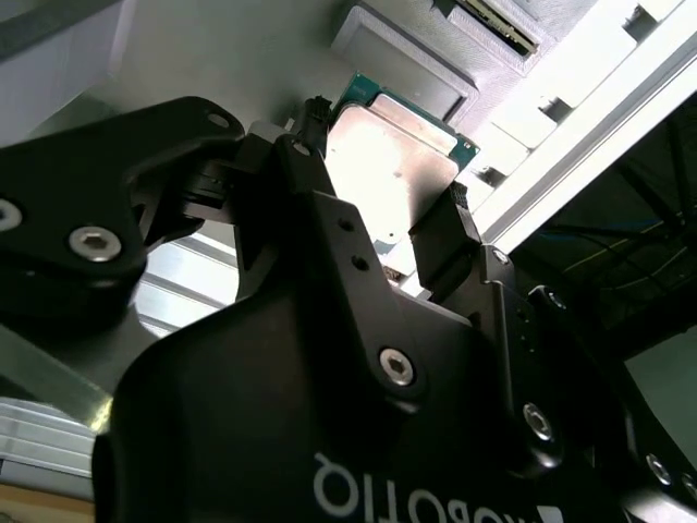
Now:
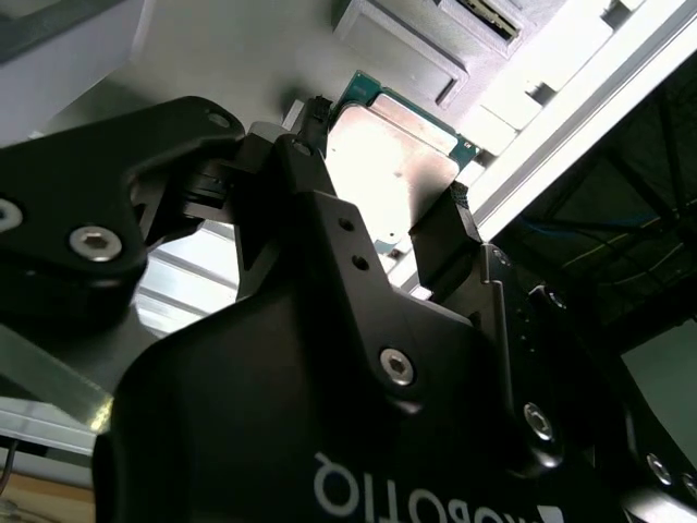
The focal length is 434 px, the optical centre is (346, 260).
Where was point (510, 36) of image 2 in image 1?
[527, 51]
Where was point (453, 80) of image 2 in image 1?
[462, 97]
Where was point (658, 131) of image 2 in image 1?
[662, 135]
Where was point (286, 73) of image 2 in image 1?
[280, 89]
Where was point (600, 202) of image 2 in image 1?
[603, 206]
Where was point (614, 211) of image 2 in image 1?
[617, 216]
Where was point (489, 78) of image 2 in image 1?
[501, 95]
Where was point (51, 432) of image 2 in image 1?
[39, 451]
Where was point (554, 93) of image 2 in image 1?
[570, 109]
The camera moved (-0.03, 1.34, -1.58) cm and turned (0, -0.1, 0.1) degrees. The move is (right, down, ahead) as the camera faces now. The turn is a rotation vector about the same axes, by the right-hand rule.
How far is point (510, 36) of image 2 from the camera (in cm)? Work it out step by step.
Same point in image 1: (527, 51)
Lens distortion: small
Corrected for the turn = (527, 51) rotated by (0, 0.1, -0.1) degrees = (528, 51)
Disparity in x = 528 - 510 = 18 px
Pixels from centre = 528 - 346 = 182 px
Depth = (focal length * move right - pixels from centre * move ahead) / disparity = (434 * (-0.03) - 182 * (-1.58)) / 18 = (-13.02 - (-287.56)) / 18 = 274.54 / 18 = 15.3 cm
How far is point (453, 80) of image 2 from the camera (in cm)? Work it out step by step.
Same point in image 1: (462, 97)
Lens distortion: small
Corrected for the turn = (462, 97) rotated by (0, 0.1, -0.1) degrees = (463, 97)
Disparity in y = 97 - 80 = 17 px
Pixels from centre = 97 - 260 = -163 px
Depth = (focal length * move down - pixels from centre * move ahead) / disparity = (434 * 1.34 - (-163) * (-1.58)) / 17 = (581.56 - 257.54) / 17 = 324.02 / 17 = 19.1 cm
